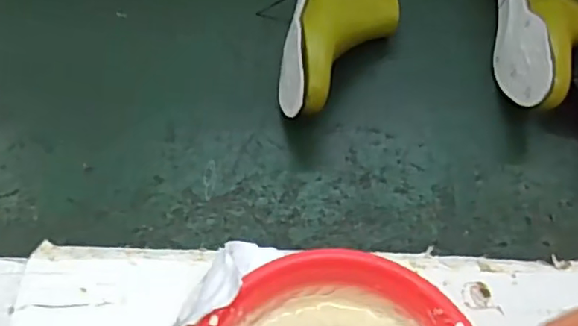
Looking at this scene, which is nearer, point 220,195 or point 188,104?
point 220,195

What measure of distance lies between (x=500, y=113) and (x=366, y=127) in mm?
150

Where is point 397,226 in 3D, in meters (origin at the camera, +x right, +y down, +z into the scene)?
(0.100, 0.059, 0.543)

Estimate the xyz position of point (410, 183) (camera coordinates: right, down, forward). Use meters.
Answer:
(0.118, 0.020, 0.572)

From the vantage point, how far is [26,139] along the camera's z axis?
0.60 meters

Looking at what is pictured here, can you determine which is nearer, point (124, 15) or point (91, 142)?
point (91, 142)

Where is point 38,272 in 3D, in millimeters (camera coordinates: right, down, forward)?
(-197, 86, 464)

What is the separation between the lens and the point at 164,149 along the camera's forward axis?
599mm

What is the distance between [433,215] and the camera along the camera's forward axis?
551 mm

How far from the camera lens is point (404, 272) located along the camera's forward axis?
15.70 inches

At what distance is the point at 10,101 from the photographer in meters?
0.62

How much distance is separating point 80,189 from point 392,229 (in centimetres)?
29.8

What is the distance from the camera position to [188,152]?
1.951 ft

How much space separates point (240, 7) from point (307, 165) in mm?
257

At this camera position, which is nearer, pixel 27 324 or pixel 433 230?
pixel 27 324

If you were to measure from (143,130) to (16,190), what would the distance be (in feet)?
0.44

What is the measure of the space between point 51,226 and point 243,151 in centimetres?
19.3

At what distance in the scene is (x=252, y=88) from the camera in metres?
0.64

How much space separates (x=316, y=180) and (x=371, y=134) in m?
0.08

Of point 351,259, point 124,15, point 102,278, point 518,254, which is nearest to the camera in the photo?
point 351,259

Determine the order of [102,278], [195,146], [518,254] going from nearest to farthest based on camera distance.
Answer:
1. [102,278]
2. [518,254]
3. [195,146]

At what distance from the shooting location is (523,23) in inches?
24.77

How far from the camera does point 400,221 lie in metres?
0.55
